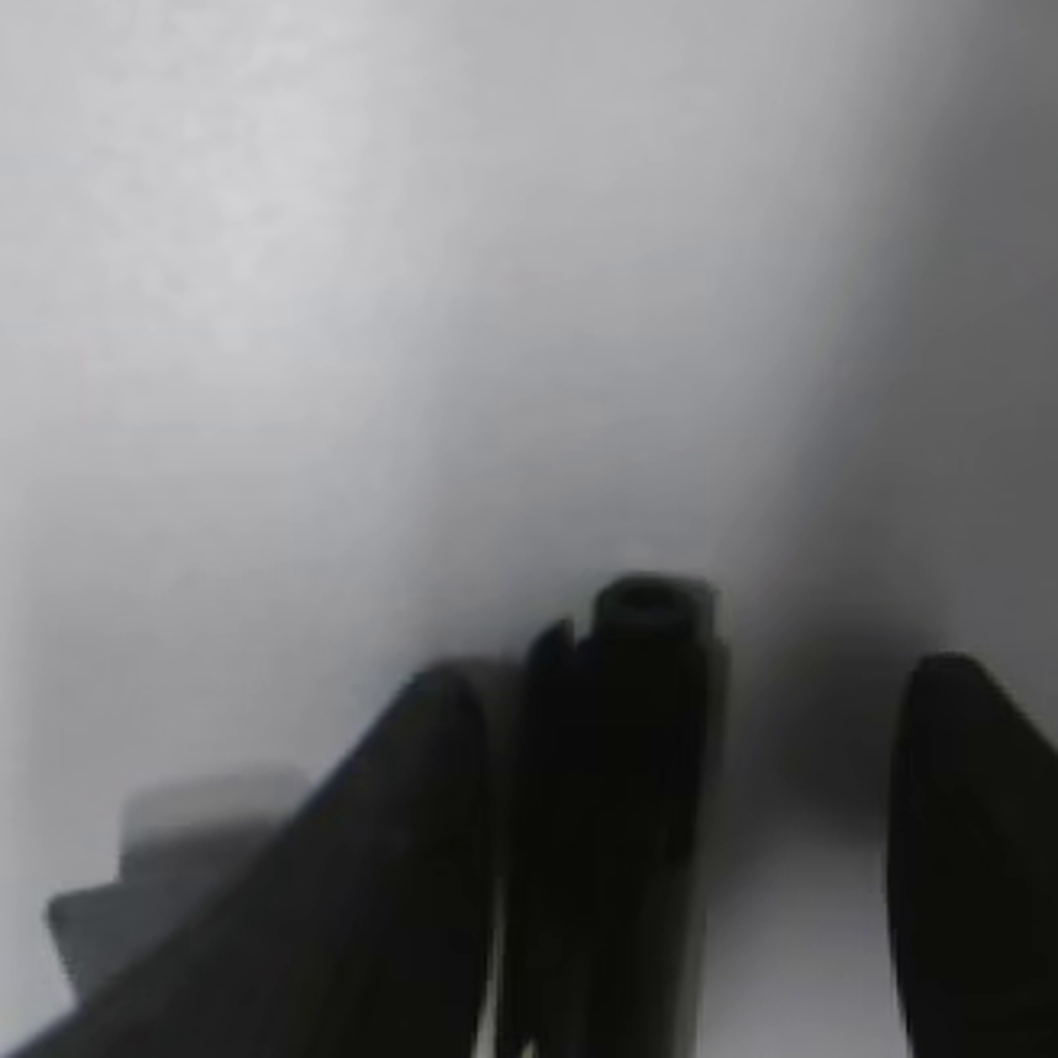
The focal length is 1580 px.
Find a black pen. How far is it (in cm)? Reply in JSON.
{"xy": [617, 733], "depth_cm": 11.3}
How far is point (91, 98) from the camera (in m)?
0.10
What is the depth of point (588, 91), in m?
0.10
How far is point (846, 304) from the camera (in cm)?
11.0
